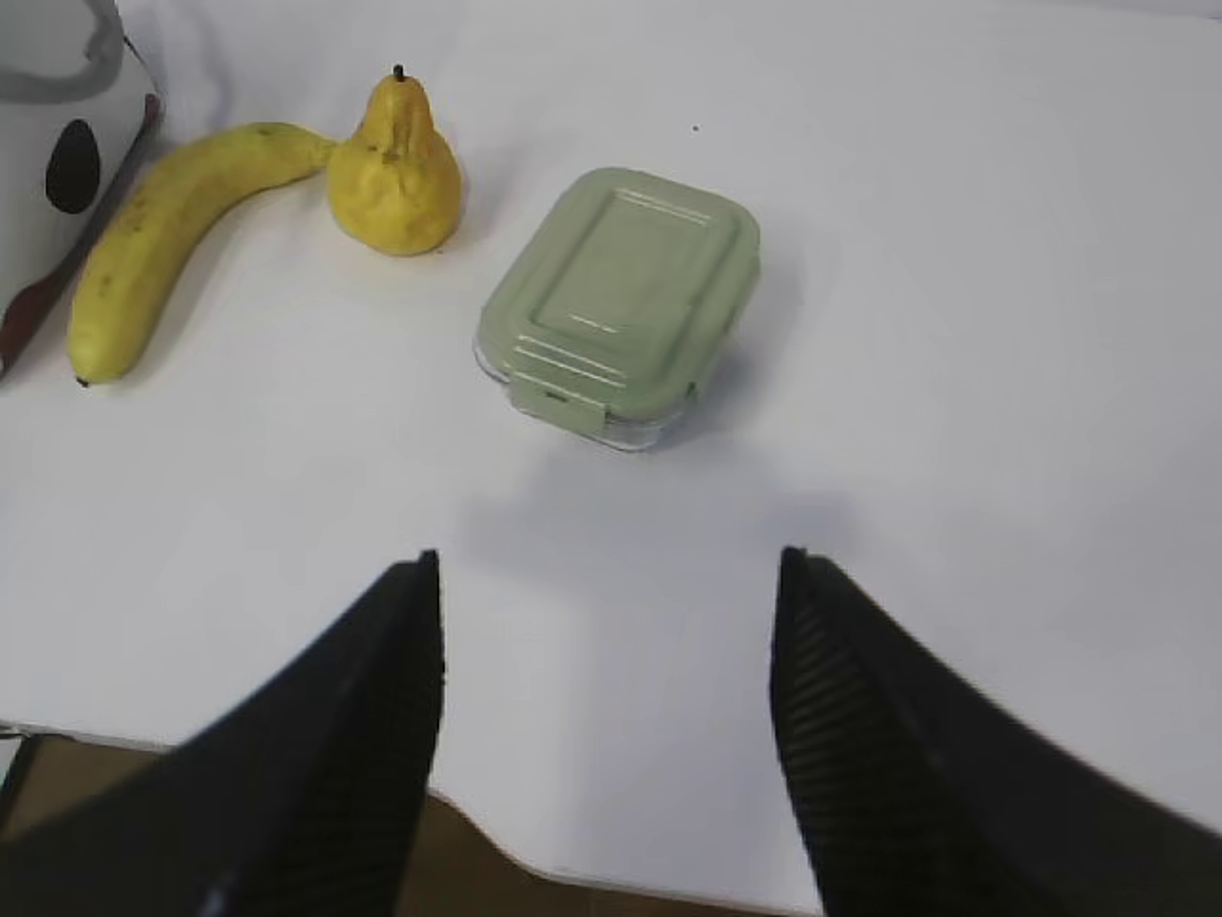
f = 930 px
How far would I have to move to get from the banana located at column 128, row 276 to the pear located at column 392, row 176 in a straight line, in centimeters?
13.6
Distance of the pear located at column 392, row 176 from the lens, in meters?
0.475
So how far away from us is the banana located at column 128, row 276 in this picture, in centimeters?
46.2
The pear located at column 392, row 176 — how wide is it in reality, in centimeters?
6.4
